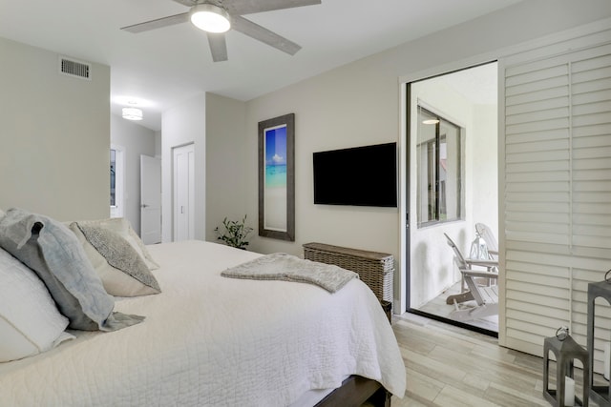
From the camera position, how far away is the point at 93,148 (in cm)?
341

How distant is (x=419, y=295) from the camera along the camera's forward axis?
323 centimetres

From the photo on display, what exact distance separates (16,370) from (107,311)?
0.89ft

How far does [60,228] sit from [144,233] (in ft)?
19.0

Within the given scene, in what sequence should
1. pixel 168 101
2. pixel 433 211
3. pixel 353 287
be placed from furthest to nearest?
pixel 168 101 > pixel 433 211 > pixel 353 287

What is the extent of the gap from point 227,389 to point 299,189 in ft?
10.1

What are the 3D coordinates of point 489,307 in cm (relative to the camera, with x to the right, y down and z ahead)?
(170, 96, 276)

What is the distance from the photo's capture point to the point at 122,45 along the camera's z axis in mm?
2967

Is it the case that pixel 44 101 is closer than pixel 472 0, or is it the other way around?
pixel 472 0

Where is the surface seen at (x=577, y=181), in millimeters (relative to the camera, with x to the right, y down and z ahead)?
(1822, -147, 1997)

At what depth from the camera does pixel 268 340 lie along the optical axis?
43.3 inches

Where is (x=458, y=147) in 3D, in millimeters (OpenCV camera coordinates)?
(2107, -774, 4094)

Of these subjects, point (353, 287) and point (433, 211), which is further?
point (433, 211)

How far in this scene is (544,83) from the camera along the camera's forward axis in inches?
83.2

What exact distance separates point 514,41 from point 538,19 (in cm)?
18

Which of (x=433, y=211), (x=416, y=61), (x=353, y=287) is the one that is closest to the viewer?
(x=353, y=287)

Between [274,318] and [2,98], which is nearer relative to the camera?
[274,318]

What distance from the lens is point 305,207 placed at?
3.85 metres

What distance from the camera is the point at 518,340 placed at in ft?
7.40

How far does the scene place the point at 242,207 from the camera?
15.3 ft

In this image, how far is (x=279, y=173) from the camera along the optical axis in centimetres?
421

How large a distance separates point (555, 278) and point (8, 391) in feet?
9.26

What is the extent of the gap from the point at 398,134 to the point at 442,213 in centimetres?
139
